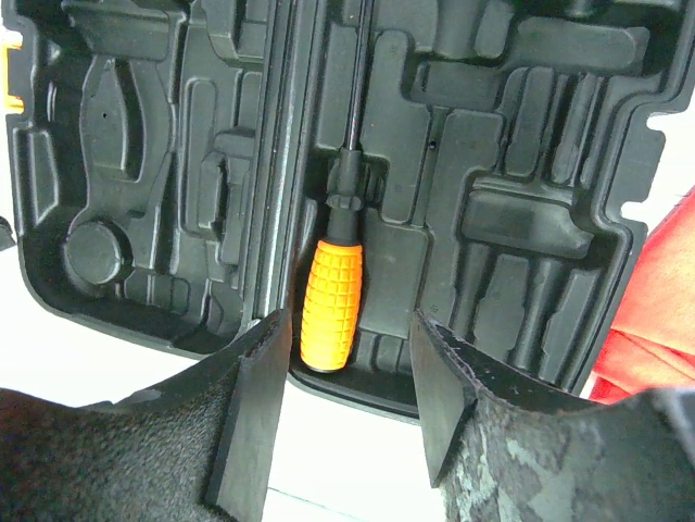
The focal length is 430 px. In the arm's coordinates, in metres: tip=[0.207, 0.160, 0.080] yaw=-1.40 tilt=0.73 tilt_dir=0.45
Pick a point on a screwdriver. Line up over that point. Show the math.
Screwdriver: at (333, 288)
Spot straight below the gripper: (380, 283)
Error right in the image ≈ -0.018 m
Error up in the image ≈ 0.000 m
Image right, in the arm's axes = (cos(yaw), sin(yaw)) = (cos(-1.40), sin(-1.40)) = (0.170, -0.985)
Image up, in the arm's axes = (-sin(yaw), cos(yaw)) = (0.985, 0.170)
Move = error right × image right + error up × image up = -0.018 × (0.170, -0.985) + 0.000 × (0.985, 0.170) = (-0.003, 0.018) m
New position = tip + move = (0.207, 0.160) + (-0.003, 0.018) = (0.204, 0.178) m
Distance to move = √((-0.003)² + 0.018²) = 0.018 m
Lined up before the move (within 0.02 m)? 0.018 < 0.02, so yes
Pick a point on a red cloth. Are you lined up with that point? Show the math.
Red cloth: at (647, 352)
Spot straight below the gripper: (380, 283)
Error right in the image ≈ 0.118 m
Error up in the image ≈ -0.023 m
Image right, in the arm's axes = (cos(yaw), sin(yaw)) = (cos(-1.40), sin(-1.40)) = (0.170, -0.985)
Image up, in the arm's axes = (-sin(yaw), cos(yaw)) = (0.985, 0.170)
Move = error right × image right + error up × image up = 0.118 × (0.170, -0.985) + (-0.023) × (0.985, 0.170) = (-0.003, -0.120) m
New position = tip + move = (0.207, 0.160) + (-0.003, -0.120) = (0.204, 0.040) m
Distance to move = √((-0.003)² + (-0.120)²) = 0.120 m
Lined up (within 0.02 m)? 0.120 ≥ 0.02, so no
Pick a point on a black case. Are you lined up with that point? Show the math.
Black case: at (177, 135)
Spot straight below the gripper: (380, 283)
Error right in the image ≈ -0.110 m
Error up in the image ≈ 0.073 m
Image right, in the arm's axes = (cos(yaw), sin(yaw)) = (cos(-1.40), sin(-1.40)) = (0.170, -0.985)
Image up, in the arm's axes = (-sin(yaw), cos(yaw)) = (0.985, 0.170)
Move = error right × image right + error up × image up = -0.110 × (0.170, -0.985) + 0.073 × (0.985, 0.170) = (0.053, 0.121) m
New position = tip + move = (0.207, 0.160) + (0.053, 0.121) = (0.260, 0.281) m
Distance to move = √(0.053² + 0.121²) = 0.132 m
Lined up (within 0.02 m)? 0.132 ≥ 0.02, so no
